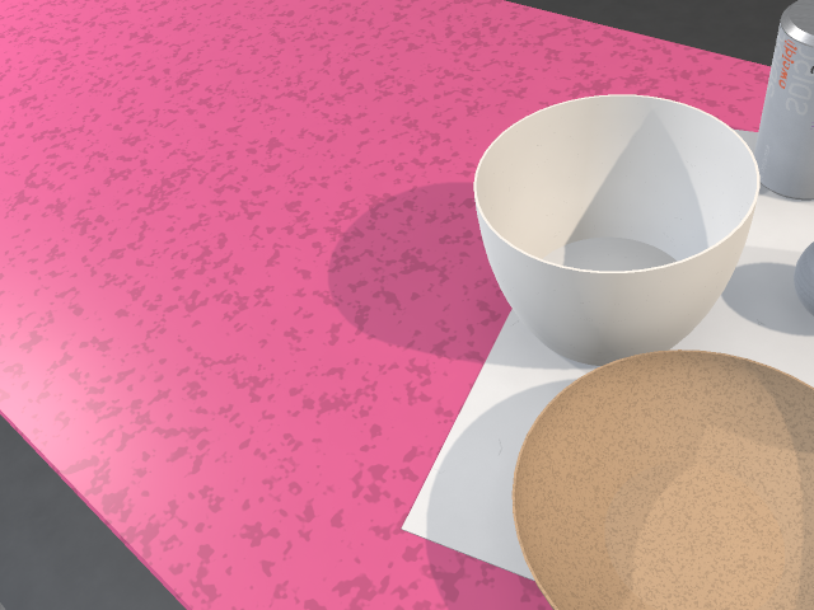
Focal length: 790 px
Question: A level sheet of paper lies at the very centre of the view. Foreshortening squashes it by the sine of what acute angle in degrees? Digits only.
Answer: 47

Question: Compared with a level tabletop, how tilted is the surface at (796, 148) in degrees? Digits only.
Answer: 90

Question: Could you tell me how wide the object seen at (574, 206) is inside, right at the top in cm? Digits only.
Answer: 15.0

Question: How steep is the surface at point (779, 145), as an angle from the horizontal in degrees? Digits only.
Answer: 90

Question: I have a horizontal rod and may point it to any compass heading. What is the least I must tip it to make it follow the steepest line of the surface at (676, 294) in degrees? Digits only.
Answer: 87

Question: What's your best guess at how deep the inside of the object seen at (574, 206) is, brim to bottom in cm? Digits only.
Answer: 10.1

